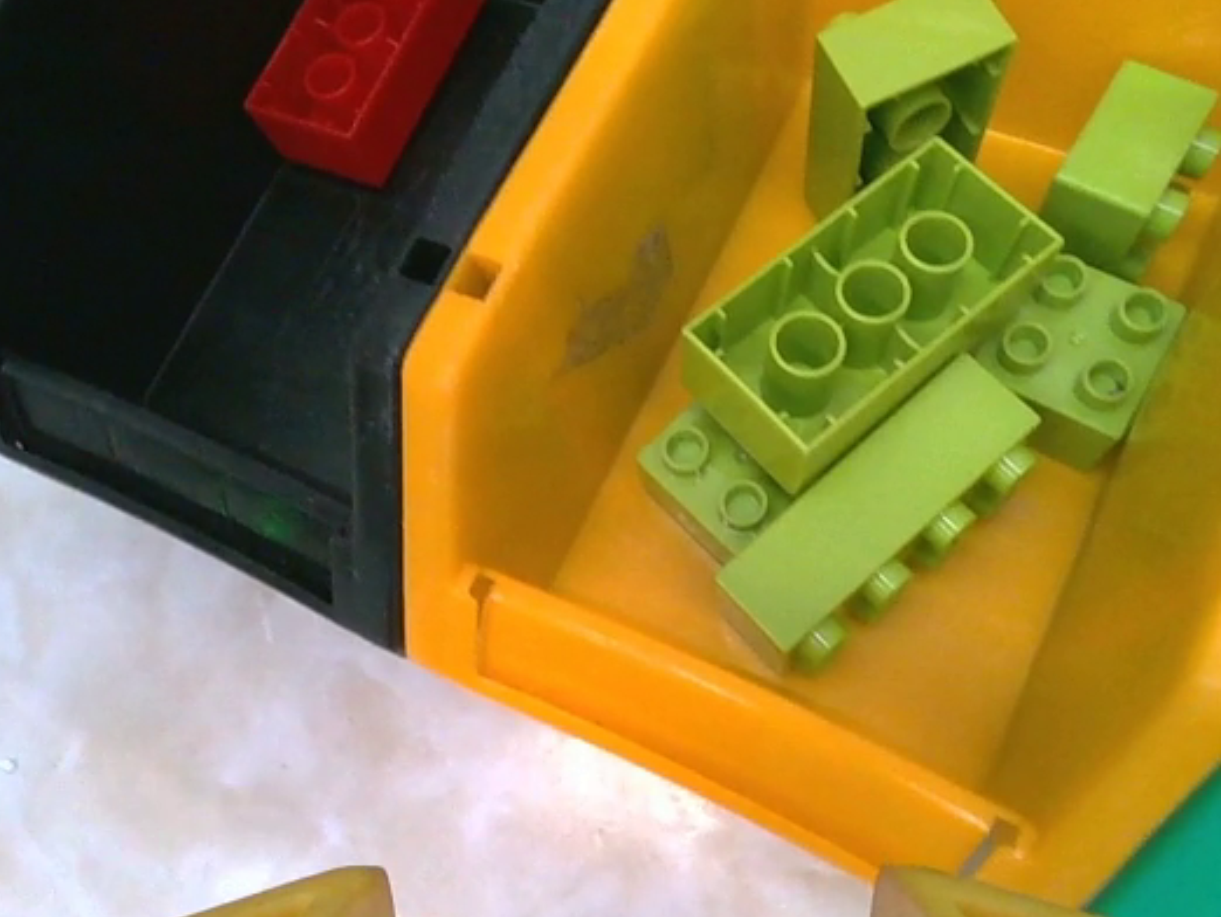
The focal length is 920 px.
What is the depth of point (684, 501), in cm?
18.3
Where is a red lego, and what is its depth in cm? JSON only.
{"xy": [349, 83], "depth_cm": 22.1}
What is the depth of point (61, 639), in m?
0.224
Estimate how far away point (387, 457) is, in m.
0.147
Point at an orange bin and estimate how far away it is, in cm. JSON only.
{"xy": [1056, 684], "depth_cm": 16.2}
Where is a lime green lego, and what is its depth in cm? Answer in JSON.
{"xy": [925, 263], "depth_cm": 16.2}
